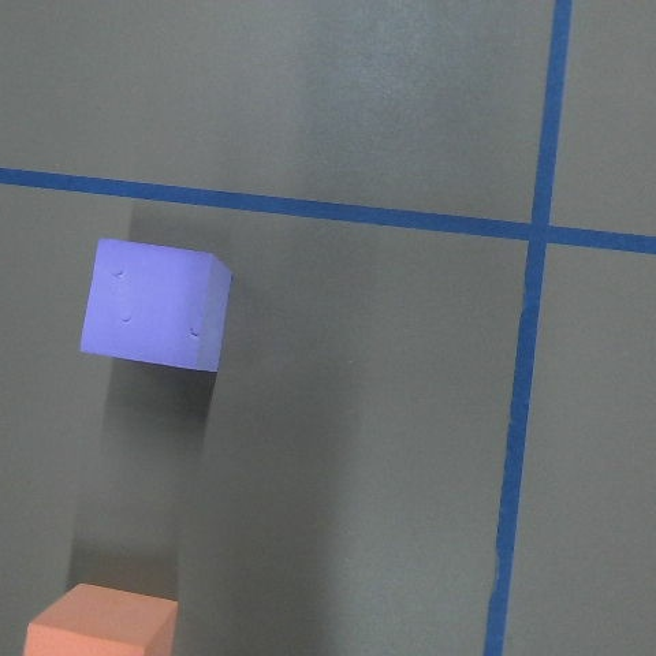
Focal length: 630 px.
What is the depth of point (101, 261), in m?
0.325
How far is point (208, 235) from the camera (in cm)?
38.3
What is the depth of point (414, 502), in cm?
35.7
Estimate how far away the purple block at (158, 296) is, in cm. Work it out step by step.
Physical size ~ 5.8 cm
Edges: (148, 361), (166, 247)
Size in the image = sqrt((166 - 148)**2 + (361 - 247)**2) = 115 px
Depth = focal length * physical size / size in the image = 630 * 5.8 / 115 = 31.8 cm
